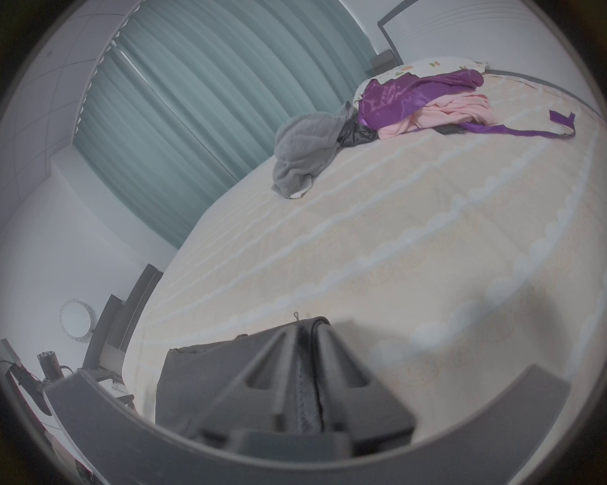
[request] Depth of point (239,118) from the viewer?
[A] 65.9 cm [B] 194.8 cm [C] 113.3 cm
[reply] C
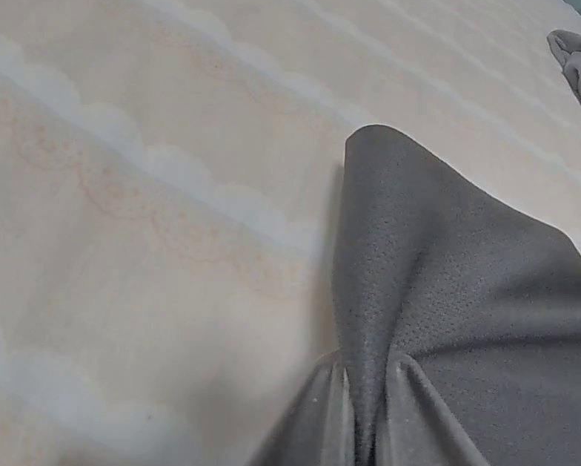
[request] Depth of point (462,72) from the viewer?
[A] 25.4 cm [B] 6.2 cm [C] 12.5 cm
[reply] A
